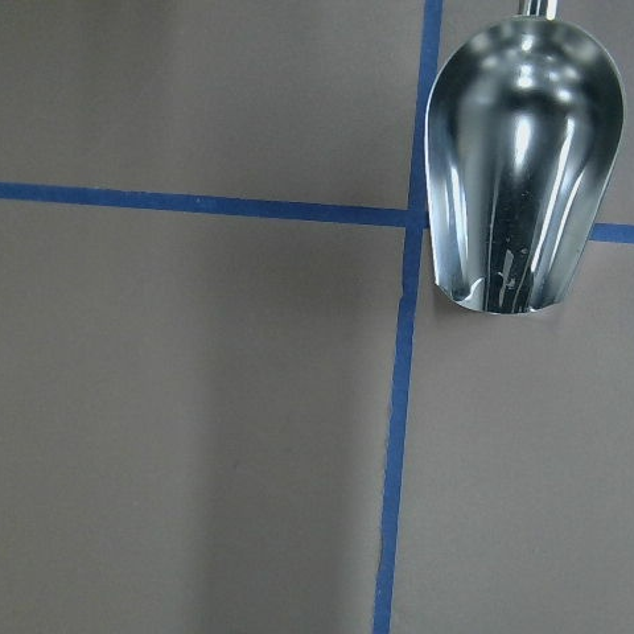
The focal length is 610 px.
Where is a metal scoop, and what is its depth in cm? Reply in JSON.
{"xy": [523, 173], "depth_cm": 31.2}
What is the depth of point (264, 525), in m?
0.358
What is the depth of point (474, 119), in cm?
31.0
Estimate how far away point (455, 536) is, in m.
0.350
